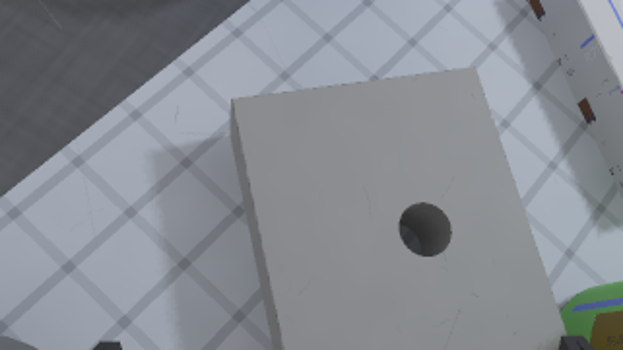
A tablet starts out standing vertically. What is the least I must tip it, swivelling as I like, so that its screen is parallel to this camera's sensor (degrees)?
approximately 69°
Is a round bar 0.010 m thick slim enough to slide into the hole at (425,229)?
yes
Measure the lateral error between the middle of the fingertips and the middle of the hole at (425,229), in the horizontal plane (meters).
approximately 0.065 m
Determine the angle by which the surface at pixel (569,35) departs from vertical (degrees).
approximately 0°
